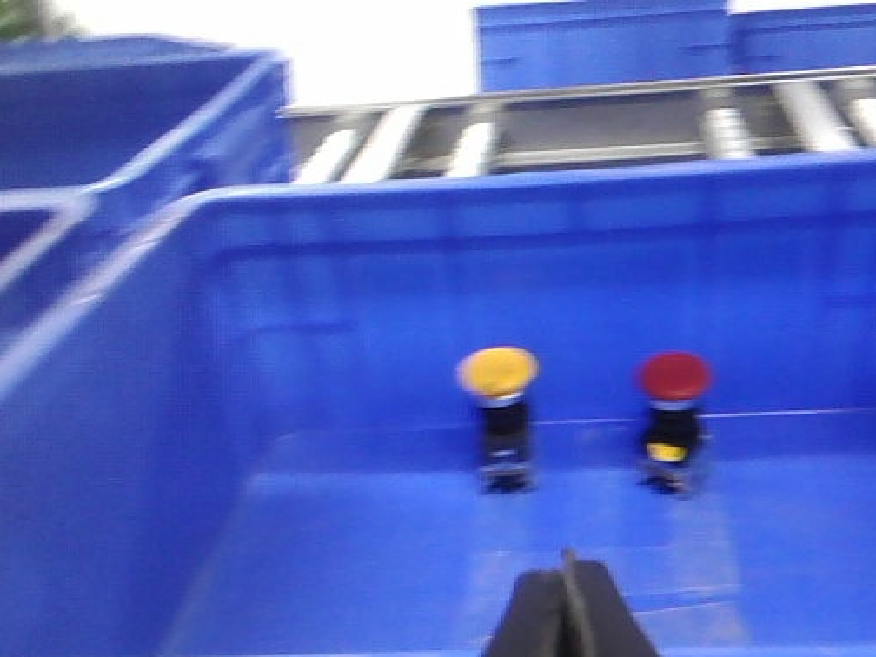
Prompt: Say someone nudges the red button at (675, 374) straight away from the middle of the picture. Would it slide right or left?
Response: right

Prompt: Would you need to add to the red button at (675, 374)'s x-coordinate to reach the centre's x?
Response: no

